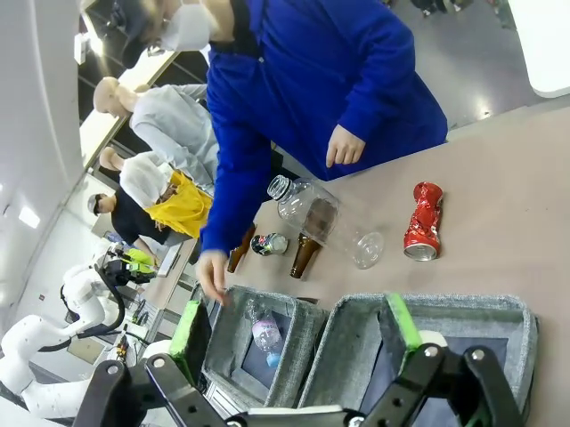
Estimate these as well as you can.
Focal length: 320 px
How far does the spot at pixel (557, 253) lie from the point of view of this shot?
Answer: 11.4 in
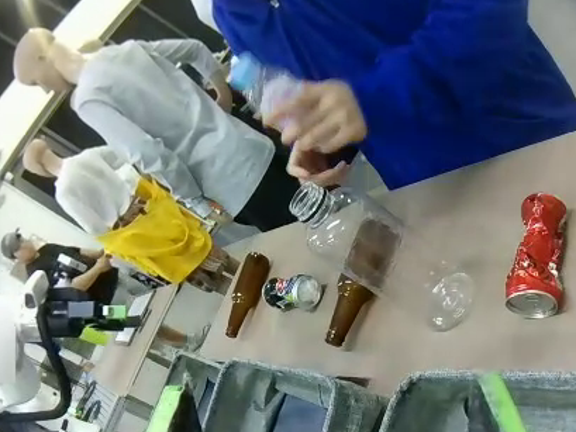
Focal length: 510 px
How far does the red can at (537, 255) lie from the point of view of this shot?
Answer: 17.7 in
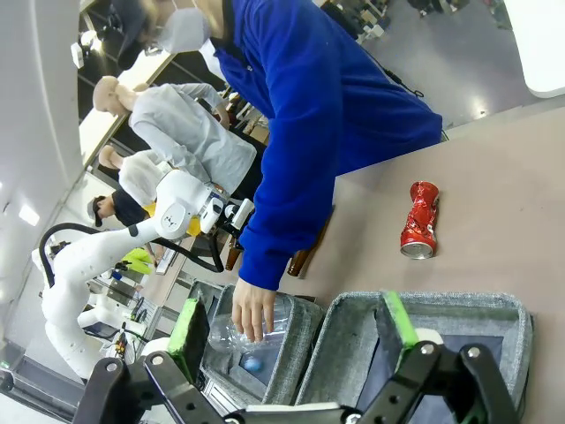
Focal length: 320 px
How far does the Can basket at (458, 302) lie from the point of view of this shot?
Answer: 12.0 in
